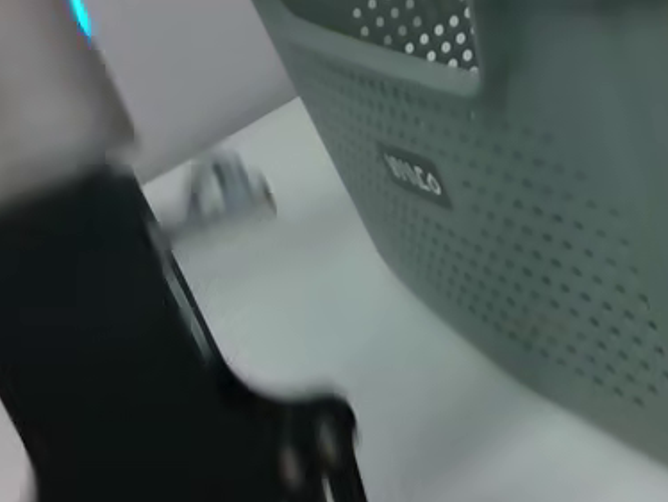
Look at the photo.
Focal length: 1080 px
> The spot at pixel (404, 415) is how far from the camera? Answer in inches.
18 inches
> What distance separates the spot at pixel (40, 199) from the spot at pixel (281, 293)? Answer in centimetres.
36 centimetres
